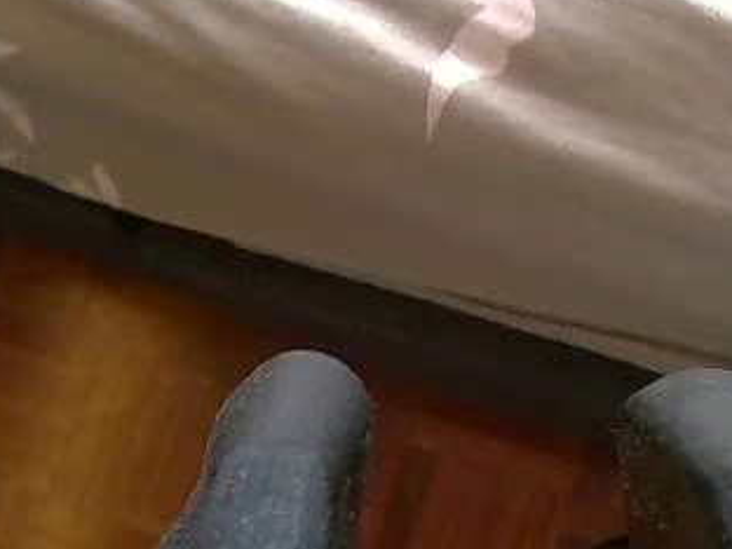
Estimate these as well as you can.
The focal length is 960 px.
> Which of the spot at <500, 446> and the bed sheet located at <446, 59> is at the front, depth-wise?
The bed sheet located at <446, 59> is closer to the camera.
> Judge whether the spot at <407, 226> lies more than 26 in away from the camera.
No.
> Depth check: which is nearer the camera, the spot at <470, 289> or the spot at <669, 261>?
Pretty sure it's the spot at <669, 261>.
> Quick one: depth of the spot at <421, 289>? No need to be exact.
Approximately 17 in.
